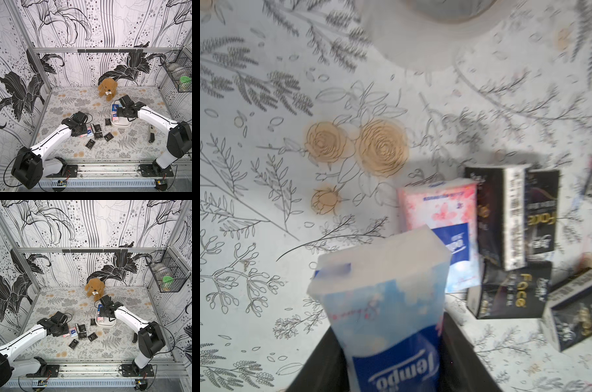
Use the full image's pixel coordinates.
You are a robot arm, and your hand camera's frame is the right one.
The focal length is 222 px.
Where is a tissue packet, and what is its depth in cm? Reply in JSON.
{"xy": [377, 298], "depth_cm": 6.5}
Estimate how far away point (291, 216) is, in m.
0.162
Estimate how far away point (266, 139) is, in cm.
15.1
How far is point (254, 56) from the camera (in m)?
0.143
